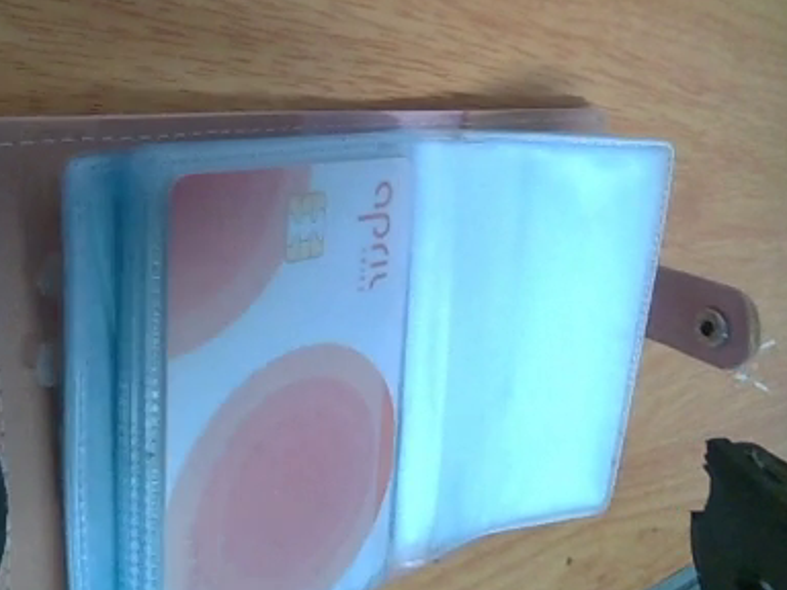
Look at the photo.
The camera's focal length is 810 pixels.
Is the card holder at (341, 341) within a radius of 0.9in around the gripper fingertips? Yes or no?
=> no
